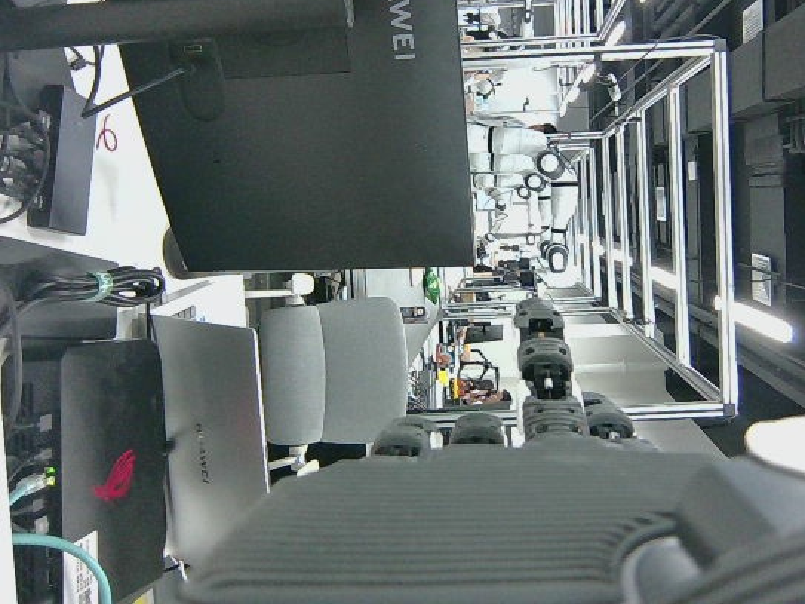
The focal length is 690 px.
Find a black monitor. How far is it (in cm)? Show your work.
Pixel: (307, 150)
Edge pixels: (129, 84), (459, 71)
Size in pixels = √((459 - 129)² + (84 - 71)²) = 330 px
Real size ≈ 31.8 cm
Depth = focal length · real size / size in pixels = 690 · 31.8 / 330 = 66.5 cm
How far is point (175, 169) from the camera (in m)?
0.701
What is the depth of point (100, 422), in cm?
68.3
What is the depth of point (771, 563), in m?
0.061
